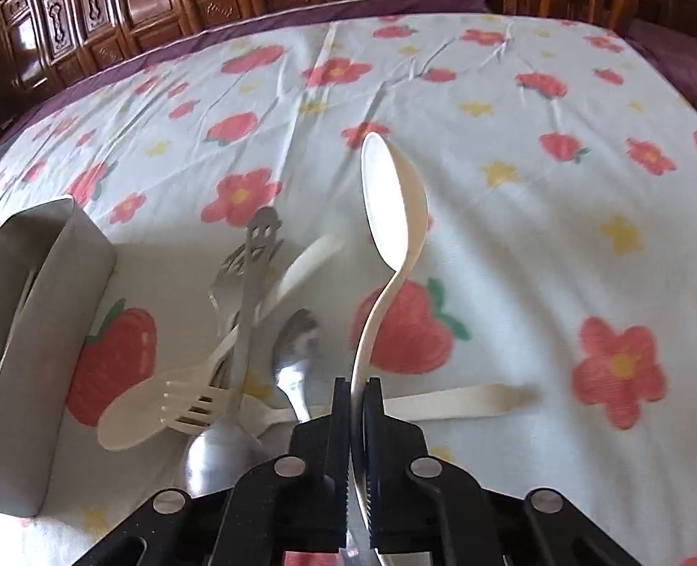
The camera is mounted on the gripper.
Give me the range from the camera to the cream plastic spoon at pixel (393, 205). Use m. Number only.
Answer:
0.152
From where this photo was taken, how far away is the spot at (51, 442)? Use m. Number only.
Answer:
0.162
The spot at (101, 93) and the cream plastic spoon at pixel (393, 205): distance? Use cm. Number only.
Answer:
62.7
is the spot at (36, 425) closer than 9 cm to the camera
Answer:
No
